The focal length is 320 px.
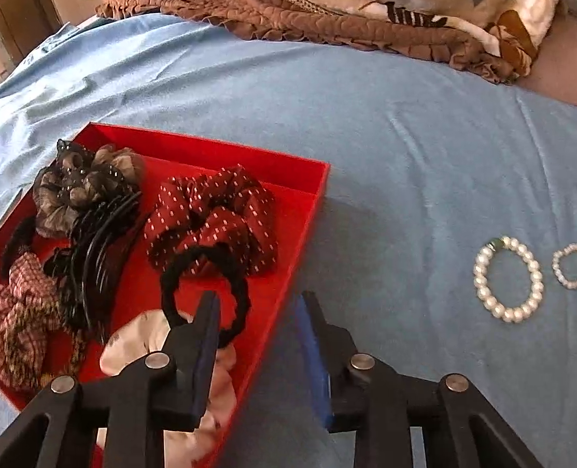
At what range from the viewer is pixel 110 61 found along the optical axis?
0.39 metres

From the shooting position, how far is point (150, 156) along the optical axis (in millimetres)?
267

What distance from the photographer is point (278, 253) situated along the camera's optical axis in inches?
8.42

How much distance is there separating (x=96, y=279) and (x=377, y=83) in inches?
13.55

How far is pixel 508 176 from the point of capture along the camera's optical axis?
25.1 centimetres

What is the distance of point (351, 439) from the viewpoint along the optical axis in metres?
0.15

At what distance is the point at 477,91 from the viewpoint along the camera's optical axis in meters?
0.33

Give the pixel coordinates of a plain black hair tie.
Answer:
(210, 274)

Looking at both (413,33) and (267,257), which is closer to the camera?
(267,257)

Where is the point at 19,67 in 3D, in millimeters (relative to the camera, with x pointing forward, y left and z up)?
(439, 586, 366)

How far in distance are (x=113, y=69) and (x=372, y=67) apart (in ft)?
1.21

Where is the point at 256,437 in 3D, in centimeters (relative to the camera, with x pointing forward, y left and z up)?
(15.2, 1.5, -11.5)

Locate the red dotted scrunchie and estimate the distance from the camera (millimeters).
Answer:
(210, 222), 192 millimeters

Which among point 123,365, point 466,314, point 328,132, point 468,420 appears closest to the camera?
point 468,420

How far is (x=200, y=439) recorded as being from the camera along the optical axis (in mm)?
123

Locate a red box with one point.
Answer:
[309,212]

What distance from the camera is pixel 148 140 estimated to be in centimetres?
25.0

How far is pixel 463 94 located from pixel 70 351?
1.534 ft

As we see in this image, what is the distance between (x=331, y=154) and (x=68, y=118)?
32.4 cm

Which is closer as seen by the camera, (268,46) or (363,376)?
(363,376)

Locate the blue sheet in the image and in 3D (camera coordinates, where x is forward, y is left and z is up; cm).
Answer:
(418, 150), at (27.0, -12.1, 7.5)
